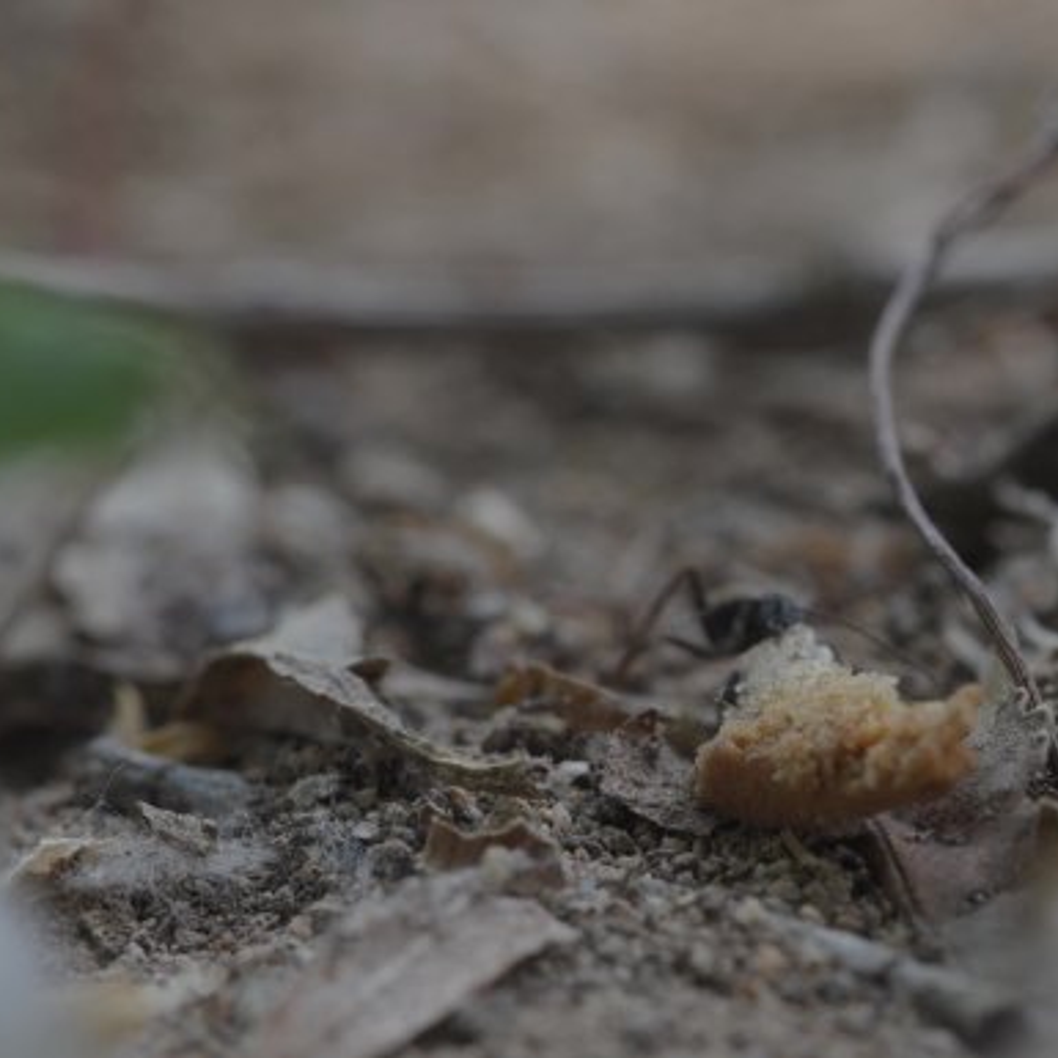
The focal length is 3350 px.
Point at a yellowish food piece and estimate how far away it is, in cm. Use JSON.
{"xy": [828, 740], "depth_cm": 15.4}
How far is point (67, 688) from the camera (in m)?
0.203
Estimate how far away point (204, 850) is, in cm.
16.3
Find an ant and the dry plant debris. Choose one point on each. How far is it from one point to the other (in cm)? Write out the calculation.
Ant: pixel (724, 622), depth ≈ 18.7 cm
Dry plant debris: pixel (328, 696), depth ≈ 17.1 cm
Offset across the image ≈ 2.0 cm
Depth offset = 18.7 − 17.1 = 1.6 cm
Straight-line distance = √(offset across the image² + depth offset²) = √(2.0² + 1.6²) = 2.6 cm
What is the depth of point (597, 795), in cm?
16.3
